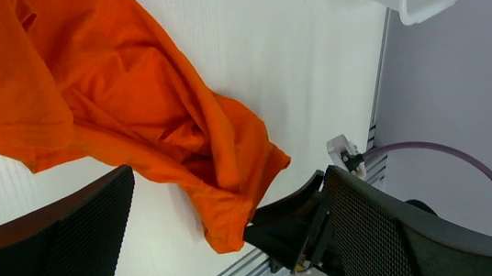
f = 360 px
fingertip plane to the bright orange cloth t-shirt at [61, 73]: 13.3 centimetres
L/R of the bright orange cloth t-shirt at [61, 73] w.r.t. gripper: left
